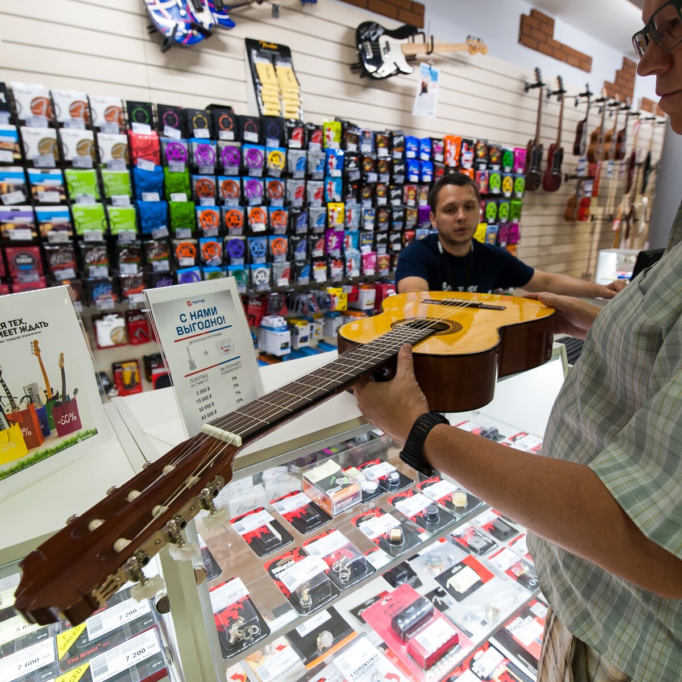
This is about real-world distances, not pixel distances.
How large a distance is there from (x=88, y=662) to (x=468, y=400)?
101 cm

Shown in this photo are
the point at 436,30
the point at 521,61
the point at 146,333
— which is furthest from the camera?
the point at 521,61

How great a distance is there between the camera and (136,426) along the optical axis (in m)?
0.95

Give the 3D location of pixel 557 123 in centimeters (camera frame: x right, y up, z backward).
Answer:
(271, 271, -545)

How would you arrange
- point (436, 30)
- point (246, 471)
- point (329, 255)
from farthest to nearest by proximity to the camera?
point (436, 30) → point (329, 255) → point (246, 471)

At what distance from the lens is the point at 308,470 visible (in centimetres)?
150

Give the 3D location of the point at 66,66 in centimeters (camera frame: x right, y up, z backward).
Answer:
(-149, 149, -237)

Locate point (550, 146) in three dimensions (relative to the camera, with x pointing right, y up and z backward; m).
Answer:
(2.48, 2.29, -5.16)

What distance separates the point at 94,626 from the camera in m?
1.02

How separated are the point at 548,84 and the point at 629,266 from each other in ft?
7.79

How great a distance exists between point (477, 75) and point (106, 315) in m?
4.05

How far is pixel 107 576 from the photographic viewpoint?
1.36 ft

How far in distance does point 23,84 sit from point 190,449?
243cm

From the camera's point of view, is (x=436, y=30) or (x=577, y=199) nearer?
(x=436, y=30)

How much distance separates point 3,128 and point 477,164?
11.8 ft

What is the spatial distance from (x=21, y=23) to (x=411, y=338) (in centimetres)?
270

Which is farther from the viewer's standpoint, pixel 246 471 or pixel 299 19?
pixel 299 19

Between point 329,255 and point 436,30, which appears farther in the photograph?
point 436,30

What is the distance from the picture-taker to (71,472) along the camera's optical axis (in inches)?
30.2

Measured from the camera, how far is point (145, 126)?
2.44m

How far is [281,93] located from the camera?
298 centimetres

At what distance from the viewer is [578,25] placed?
17.5ft

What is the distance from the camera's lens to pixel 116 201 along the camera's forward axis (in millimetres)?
2434
